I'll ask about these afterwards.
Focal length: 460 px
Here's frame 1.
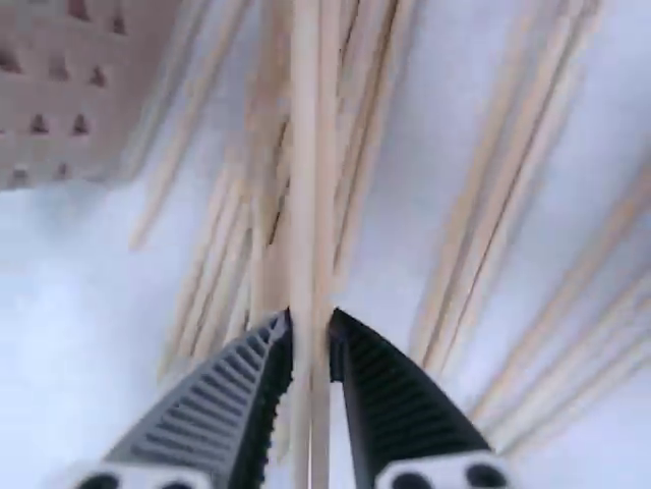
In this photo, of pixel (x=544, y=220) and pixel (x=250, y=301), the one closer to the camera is pixel (x=544, y=220).
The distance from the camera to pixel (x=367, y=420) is 0.093 metres.
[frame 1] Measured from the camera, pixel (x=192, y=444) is 0.084 metres away.
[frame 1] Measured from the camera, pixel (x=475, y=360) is 0.173 metres away.
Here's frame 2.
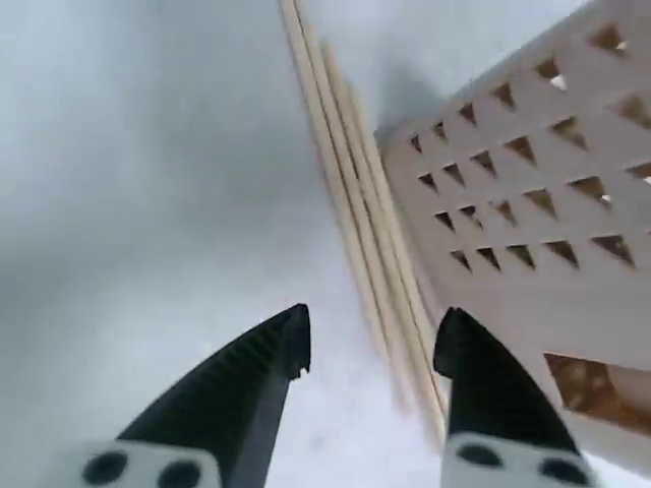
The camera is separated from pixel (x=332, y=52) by 0.214 metres.
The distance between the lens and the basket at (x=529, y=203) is 0.142 metres.
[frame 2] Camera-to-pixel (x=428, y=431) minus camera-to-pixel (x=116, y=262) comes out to 0.041 metres.
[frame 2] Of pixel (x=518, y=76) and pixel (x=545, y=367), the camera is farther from pixel (x=545, y=367).
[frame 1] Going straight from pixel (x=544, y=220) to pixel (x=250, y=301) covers 0.114 metres.
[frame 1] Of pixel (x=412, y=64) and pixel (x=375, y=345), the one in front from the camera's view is pixel (x=375, y=345).
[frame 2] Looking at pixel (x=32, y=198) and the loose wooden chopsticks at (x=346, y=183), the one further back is the loose wooden chopsticks at (x=346, y=183).
